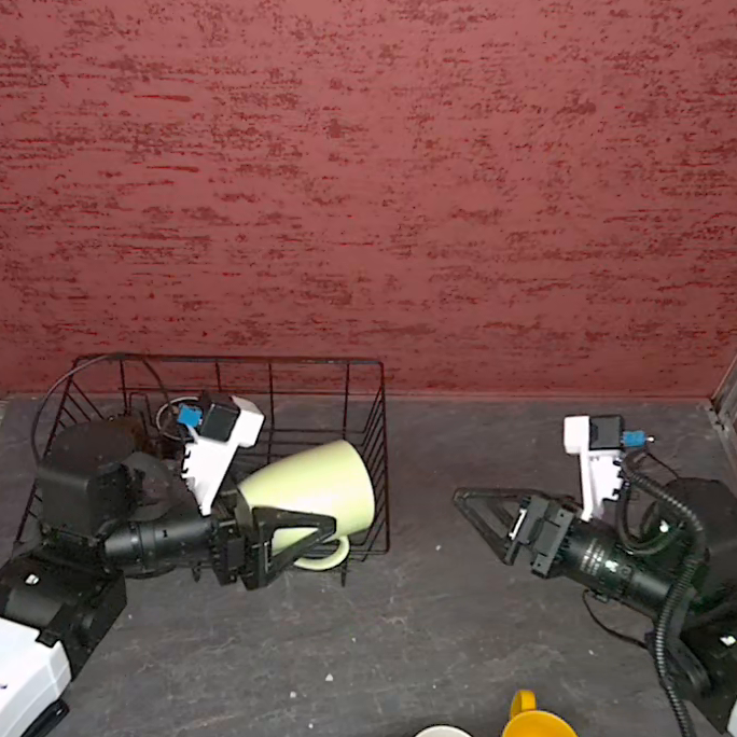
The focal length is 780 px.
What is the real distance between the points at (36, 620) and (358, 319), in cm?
74.2
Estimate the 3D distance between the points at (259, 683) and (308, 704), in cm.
6.5
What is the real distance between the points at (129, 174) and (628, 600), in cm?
76.2
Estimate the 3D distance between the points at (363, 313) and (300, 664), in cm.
51.0
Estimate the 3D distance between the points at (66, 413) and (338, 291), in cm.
41.7
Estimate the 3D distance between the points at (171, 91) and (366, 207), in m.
0.272
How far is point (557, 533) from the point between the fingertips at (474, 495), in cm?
10.5
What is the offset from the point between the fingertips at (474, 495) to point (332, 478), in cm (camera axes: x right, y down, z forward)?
-13.3, -1.5, -6.2
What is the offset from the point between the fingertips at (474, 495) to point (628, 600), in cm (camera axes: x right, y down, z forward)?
10.8, 8.4, -9.0
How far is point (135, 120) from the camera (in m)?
0.918
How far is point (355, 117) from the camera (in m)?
0.914
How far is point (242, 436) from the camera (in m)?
0.607
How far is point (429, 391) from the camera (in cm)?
125.6
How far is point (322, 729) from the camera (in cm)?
90.1
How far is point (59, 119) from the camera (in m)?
0.921
